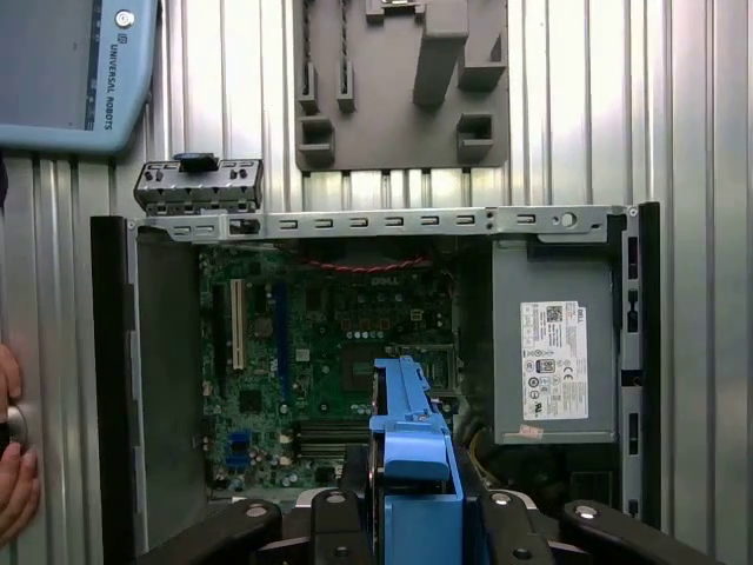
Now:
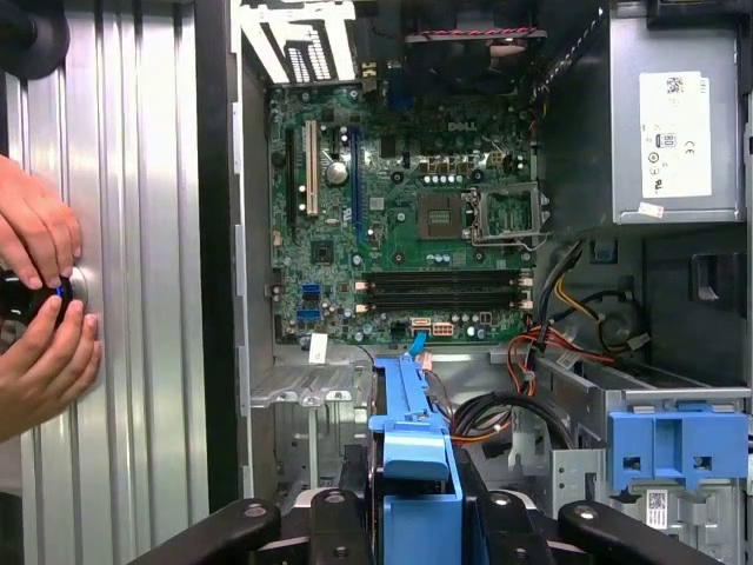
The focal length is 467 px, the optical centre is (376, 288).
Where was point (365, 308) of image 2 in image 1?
[290, 460]
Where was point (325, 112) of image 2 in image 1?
[252, 266]
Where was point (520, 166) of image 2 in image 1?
[439, 323]
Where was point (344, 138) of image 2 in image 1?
[268, 295]
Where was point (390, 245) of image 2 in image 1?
[315, 395]
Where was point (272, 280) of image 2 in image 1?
[202, 429]
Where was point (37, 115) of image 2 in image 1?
out of view
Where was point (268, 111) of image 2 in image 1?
[198, 263]
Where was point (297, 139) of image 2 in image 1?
[225, 293]
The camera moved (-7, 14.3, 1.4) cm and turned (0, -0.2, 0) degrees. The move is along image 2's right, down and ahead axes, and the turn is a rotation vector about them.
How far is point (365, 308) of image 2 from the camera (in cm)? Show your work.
Match in image 1: (290, 460)
Lens distortion: small
Corrected for the turn = (290, 460) rotated by (0, 0.2, 0) degrees = (292, 460)
Shift in y = 460 - 308 = 152 px
Pixels from centre = 460 - 288 = 172 px
Depth = (focal length * move down - pixels from centre * move ahead) / shift = (467 * 14.3 - 172 * 1.4) / 152 = (6678.1 - 240.8) / 152 = 6437.3 / 152 = 42.4 cm
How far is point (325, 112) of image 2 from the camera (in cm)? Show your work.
Match in image 1: (252, 266)
Lens distortion: small
Corrected for the turn = (252, 266) rotated by (0, 0.2, 0) degrees = (254, 266)
Shift in y = 266 - 112 = 154 px
Pixels from centre = 266 - 288 = -22 px
Depth = (focal length * move down - pixels from centre * move ahead) / shift = (467 * 14.3 - (-22) * 1.4) / 154 = (6678.1 - (-30.8)) / 154 = 6708.9 / 154 = 43.6 cm
